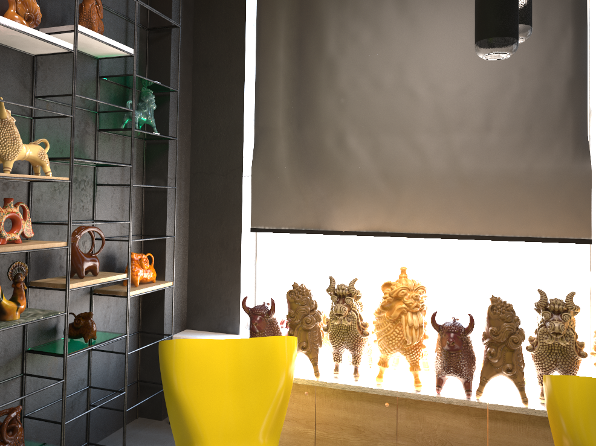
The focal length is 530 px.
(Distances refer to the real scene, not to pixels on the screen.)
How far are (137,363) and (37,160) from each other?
5.75 ft

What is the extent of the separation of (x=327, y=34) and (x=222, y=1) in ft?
2.90

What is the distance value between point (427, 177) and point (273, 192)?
3.50 feet

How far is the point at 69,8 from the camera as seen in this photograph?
3013 mm

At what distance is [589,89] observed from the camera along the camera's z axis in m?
3.34

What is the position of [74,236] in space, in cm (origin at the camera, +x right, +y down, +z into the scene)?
(-122, 7, 293)

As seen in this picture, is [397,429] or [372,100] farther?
[372,100]

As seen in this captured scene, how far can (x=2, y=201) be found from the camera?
2665 millimetres

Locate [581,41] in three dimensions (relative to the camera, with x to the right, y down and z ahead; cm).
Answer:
(170, -109, 314)

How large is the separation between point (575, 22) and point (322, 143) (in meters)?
1.71

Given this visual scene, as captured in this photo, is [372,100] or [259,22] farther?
[259,22]

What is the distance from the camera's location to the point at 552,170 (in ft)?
10.5

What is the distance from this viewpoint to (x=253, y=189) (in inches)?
151

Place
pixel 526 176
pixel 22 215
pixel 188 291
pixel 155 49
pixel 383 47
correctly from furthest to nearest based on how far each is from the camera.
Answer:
1. pixel 188 291
2. pixel 155 49
3. pixel 383 47
4. pixel 526 176
5. pixel 22 215

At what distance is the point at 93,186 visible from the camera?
3.28m

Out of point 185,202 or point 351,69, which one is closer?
point 351,69

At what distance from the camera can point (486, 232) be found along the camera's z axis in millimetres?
3333

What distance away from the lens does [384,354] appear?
2.93 meters

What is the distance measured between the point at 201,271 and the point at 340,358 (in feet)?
4.50

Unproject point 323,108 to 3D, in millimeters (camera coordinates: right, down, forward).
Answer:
(172, -784, 3621)

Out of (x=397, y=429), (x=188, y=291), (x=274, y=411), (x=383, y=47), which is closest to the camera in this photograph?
(x=274, y=411)

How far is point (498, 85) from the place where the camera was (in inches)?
129

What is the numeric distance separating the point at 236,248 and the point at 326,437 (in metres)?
1.43
